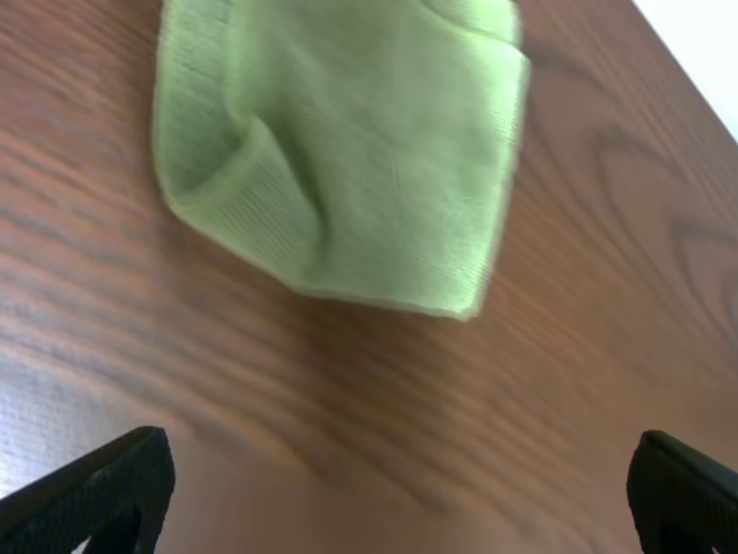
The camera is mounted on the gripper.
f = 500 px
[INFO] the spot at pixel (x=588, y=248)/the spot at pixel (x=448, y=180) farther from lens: the spot at pixel (x=588, y=248)
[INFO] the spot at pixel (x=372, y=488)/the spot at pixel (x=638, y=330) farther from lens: the spot at pixel (x=638, y=330)
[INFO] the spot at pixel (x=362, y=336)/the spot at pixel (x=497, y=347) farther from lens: the spot at pixel (x=497, y=347)
